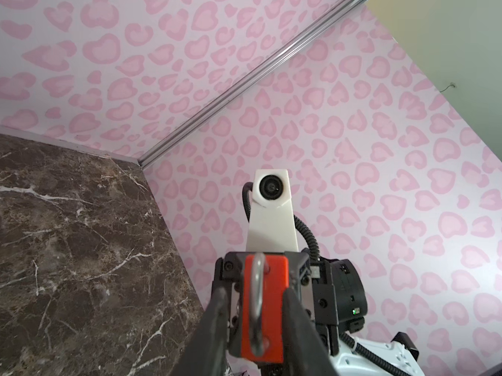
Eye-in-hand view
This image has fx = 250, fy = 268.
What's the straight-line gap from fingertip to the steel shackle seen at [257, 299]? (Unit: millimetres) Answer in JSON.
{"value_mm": 16}
